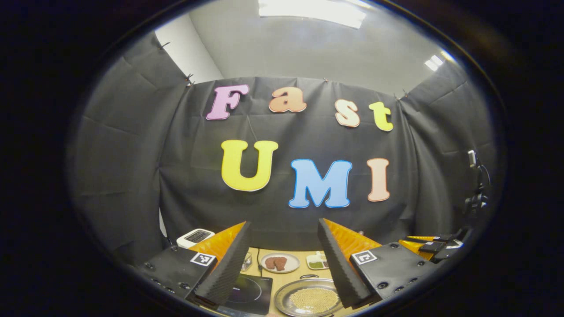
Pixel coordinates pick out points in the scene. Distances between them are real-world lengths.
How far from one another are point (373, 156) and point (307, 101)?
0.650m

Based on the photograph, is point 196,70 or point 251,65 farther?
point 251,65

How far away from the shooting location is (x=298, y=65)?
1.943 m

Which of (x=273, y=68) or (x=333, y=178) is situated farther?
(x=273, y=68)

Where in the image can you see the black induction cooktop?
(246,288)

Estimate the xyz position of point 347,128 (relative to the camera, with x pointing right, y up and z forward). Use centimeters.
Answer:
(45.9, 25.3, 89.1)

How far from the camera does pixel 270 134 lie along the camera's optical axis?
0.888 m

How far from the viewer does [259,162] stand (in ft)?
2.754

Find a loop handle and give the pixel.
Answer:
(309, 276)

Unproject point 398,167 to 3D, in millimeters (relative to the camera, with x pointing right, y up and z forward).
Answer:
(899, -65, 810)

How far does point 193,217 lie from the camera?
2.536ft

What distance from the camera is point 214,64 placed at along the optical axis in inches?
74.33

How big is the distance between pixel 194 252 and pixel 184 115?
3.966 feet

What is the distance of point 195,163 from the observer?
830 mm

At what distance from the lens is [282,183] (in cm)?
81.3

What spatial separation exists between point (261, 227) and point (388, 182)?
944 millimetres

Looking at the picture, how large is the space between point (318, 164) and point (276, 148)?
287mm

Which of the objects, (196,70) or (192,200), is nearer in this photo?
(192,200)

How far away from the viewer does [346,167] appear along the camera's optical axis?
83.0 centimetres
